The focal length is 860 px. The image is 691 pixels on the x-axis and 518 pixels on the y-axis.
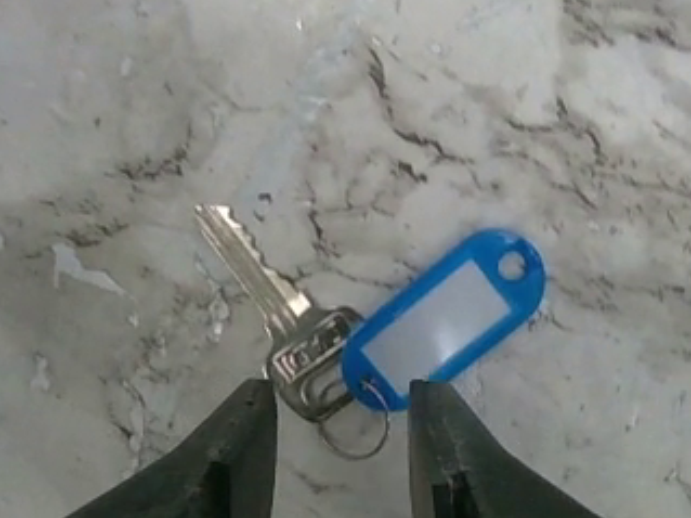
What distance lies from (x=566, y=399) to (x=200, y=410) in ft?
0.263

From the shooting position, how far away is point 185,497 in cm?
9.2

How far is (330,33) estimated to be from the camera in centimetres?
17.7

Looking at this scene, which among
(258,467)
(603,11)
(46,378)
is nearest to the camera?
(258,467)

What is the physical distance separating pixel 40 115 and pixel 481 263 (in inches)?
3.87

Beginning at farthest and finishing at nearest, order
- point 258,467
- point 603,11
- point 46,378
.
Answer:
point 46,378, point 603,11, point 258,467

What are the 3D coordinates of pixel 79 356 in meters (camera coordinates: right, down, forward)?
(-0.059, 0.022, 0.190)

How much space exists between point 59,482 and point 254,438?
93 millimetres

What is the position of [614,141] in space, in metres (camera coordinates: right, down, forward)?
(0.055, -0.024, 0.174)

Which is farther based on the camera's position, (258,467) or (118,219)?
(118,219)

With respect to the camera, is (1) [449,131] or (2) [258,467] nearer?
(2) [258,467]

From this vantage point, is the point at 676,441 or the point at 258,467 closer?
the point at 258,467

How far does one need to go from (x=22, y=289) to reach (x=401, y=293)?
0.083 m

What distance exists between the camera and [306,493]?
0.190 m

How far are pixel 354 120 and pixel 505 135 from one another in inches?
1.24

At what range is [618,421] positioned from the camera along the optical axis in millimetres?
181

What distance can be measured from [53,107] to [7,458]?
80 mm

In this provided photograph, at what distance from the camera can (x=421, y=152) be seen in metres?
0.178

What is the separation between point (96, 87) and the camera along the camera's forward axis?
0.183 metres

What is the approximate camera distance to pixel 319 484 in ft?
0.621

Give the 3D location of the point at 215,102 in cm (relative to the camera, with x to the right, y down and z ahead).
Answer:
(-2.7, -3.2, 18.1)

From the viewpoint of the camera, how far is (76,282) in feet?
0.618

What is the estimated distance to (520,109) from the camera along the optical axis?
0.175m
